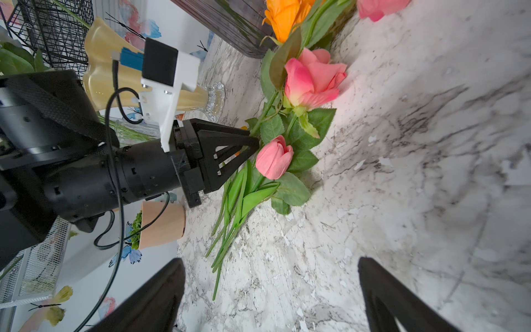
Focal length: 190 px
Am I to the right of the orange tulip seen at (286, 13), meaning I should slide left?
No
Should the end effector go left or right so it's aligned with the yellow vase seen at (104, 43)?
Left
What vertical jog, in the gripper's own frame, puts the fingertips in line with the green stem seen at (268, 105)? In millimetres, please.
Up by 49mm
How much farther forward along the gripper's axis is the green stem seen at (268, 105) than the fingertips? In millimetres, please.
~157mm
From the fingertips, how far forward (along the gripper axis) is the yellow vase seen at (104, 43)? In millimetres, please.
~275mm
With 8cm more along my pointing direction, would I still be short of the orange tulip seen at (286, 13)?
Yes
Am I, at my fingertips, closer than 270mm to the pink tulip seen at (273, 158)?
Yes
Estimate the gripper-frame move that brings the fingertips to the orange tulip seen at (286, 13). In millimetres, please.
Right by 18mm, then up by 134mm, then forward by 178mm
